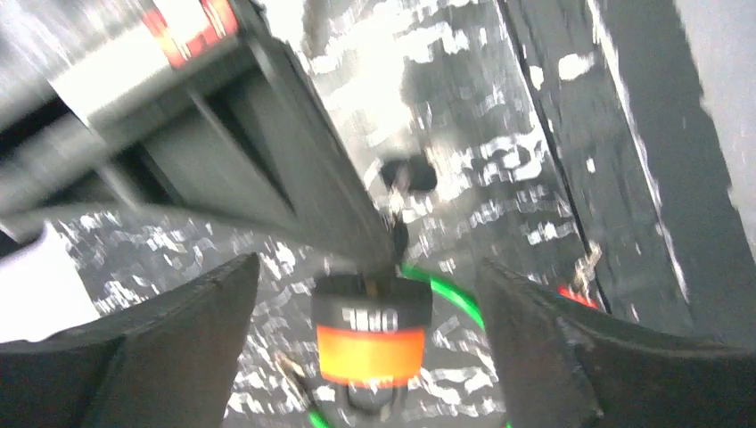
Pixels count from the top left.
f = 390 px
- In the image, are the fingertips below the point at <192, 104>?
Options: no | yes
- yes
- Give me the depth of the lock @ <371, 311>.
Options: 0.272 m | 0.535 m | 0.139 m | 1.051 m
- 0.139 m
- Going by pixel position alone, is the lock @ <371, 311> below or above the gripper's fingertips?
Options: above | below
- below
